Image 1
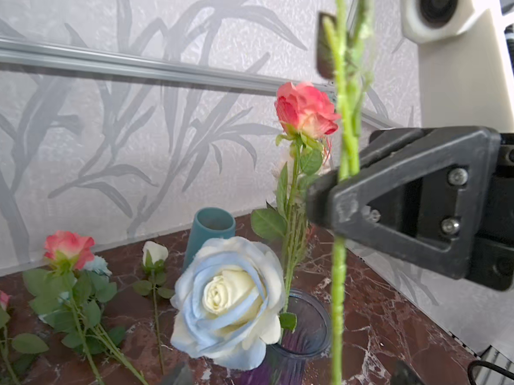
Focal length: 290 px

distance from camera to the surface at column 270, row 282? 7.0 inches.
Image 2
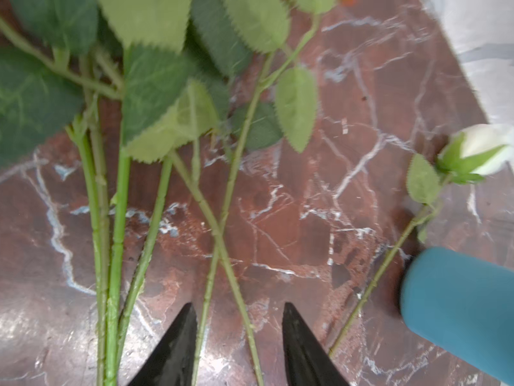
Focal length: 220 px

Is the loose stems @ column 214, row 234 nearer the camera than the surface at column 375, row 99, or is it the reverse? The loose stems @ column 214, row 234.
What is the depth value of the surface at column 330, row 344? 8.6 inches.
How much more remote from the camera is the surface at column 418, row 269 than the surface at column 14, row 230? 6.3 inches.
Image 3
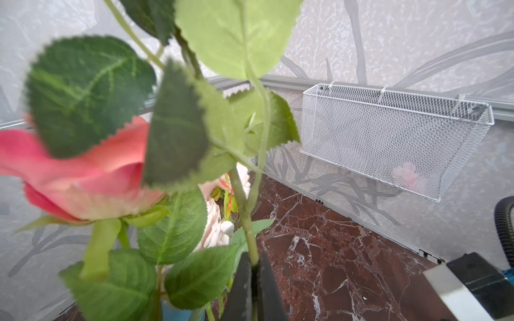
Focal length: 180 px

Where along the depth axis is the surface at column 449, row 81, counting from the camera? 15.1 inches.
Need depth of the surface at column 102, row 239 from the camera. 3.4 inches.
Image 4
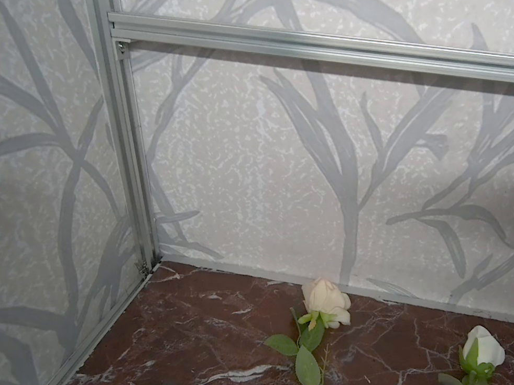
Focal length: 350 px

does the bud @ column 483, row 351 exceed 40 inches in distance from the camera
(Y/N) N.
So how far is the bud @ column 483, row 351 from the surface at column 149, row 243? 23.7 inches.
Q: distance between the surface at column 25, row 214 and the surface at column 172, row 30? 11.8 inches.
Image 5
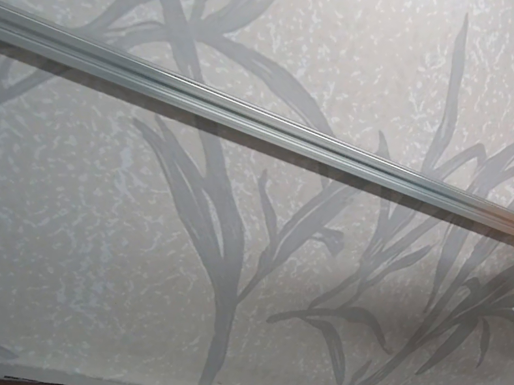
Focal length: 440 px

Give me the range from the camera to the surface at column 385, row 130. 22.7 inches.
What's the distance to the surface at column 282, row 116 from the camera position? 22.4 inches.
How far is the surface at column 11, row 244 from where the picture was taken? 23.9 inches.
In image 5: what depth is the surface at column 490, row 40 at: 21.3 inches.
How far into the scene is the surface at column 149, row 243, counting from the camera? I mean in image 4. 28.4 inches.
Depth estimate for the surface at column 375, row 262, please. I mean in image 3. 19.0 inches.
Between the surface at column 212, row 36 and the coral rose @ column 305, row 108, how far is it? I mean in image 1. 17.4 inches.
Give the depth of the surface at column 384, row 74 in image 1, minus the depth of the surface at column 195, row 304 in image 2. 26.8 inches.
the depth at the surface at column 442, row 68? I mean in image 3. 15.1 inches.
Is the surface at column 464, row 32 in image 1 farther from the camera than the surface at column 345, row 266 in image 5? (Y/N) N.
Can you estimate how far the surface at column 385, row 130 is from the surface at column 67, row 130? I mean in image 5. 14.9 inches.
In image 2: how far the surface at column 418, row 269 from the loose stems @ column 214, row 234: 9.4 inches.
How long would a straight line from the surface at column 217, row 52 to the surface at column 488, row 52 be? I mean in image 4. 14.8 inches.
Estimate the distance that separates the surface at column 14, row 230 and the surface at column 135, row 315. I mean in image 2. 2.9 inches.
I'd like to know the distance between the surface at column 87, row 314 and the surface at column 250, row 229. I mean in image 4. 11.7 inches.
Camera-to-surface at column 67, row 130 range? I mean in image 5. 22.5 inches.
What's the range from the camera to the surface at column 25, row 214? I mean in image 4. 19.5 inches.
